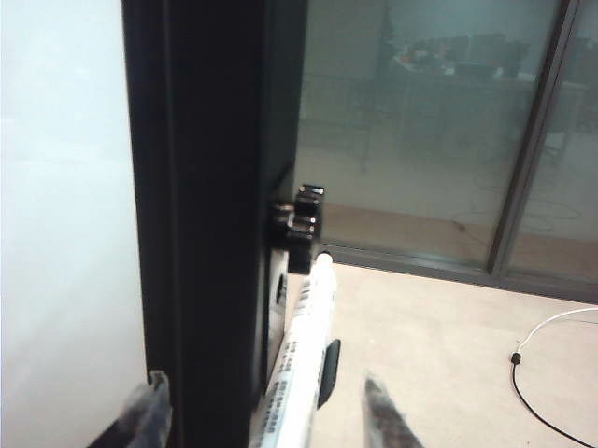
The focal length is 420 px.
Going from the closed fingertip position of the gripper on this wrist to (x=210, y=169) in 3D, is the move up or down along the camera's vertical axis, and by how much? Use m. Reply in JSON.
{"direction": "up", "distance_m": 0.048}

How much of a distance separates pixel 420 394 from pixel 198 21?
132.7 cm

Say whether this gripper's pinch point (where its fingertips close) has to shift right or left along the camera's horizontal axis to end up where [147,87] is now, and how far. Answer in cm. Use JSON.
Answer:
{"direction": "left", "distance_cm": 2.4}

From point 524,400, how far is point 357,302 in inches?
24.10

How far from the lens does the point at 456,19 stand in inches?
56.58

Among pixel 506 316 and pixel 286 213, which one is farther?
pixel 506 316

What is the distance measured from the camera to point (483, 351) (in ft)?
4.791

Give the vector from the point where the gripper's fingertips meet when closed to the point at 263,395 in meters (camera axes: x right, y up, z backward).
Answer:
(-0.002, -0.010, -0.020)

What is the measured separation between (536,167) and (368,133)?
64.4 centimetres

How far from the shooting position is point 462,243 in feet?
5.809

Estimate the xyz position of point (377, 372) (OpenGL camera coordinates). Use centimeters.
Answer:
(22.2, -45.5, -128.9)

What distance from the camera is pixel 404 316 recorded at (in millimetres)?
1566

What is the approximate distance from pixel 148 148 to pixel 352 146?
158.2 cm

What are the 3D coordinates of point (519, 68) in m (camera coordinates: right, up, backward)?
(0.747, 0.537, -1.487)

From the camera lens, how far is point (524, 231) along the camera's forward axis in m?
1.735

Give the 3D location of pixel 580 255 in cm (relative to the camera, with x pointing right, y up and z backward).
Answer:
(113.8, -13.5, -175.9)

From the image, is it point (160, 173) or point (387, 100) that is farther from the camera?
point (387, 100)

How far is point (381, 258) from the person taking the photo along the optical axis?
5.907 feet

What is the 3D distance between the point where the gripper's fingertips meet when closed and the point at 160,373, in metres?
0.038

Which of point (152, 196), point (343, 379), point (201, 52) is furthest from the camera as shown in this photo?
point (343, 379)

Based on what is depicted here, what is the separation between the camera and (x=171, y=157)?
0.088 meters

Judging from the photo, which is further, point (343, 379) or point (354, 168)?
point (354, 168)

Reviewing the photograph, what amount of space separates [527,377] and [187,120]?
1589mm

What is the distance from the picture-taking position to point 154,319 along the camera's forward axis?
11.2 cm

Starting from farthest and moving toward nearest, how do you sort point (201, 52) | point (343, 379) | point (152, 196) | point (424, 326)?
point (424, 326) > point (343, 379) > point (152, 196) > point (201, 52)

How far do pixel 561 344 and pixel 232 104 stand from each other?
1831 millimetres

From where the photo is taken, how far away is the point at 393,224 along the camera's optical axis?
175.7 cm
